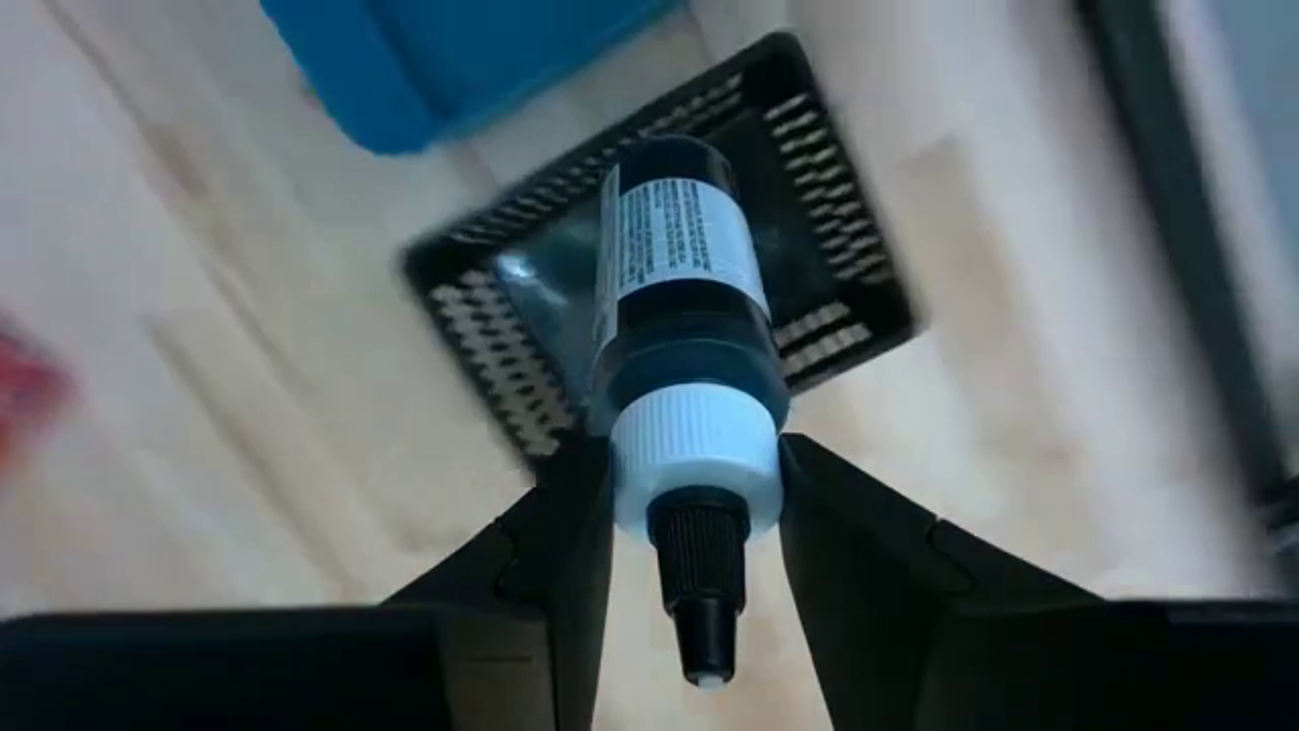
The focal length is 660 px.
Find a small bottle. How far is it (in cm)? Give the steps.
Location: (687, 378)
Edges: (591, 406), (786, 417)
Apparent size = sqrt((786 - 591)^2 + (417 - 406)^2) = 195 px
Actual size ≈ 3.1 cm
Depth = focal length * actual size / apparent size = 660 * 3.1 / 195 = 10.5 cm
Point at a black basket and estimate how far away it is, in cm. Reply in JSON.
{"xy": [751, 104], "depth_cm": 24.1}
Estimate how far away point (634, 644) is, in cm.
33.5
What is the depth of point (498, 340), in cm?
25.7
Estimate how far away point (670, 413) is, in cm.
9.7
